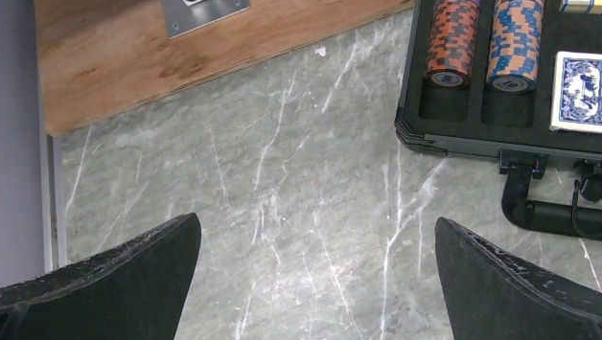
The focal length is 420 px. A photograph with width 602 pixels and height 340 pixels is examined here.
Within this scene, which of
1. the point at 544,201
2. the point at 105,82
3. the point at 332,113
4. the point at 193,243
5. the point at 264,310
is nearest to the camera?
the point at 193,243

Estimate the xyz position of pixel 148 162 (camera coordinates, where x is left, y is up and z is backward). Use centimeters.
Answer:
(16.6, 0.8, -46.7)

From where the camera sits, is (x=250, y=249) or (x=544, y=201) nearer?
(x=544, y=201)

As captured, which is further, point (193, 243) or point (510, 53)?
point (510, 53)

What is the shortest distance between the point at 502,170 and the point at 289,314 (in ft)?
0.752

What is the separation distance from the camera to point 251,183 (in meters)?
0.428

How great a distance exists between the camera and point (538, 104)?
0.319 meters

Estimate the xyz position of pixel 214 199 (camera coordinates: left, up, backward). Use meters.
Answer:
(0.088, -0.031, -0.435)

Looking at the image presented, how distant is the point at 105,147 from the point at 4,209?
0.128 meters

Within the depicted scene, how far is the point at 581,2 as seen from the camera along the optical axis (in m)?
0.321

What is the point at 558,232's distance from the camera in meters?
0.329

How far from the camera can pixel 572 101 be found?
1.006 feet

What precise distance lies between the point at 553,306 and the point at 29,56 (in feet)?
2.212

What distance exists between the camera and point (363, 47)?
16.96 inches

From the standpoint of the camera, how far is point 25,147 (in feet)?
1.733

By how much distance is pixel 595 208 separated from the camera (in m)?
0.330

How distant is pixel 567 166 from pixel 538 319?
1.036 ft

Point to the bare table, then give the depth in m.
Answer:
[243, 193], 0.428 m
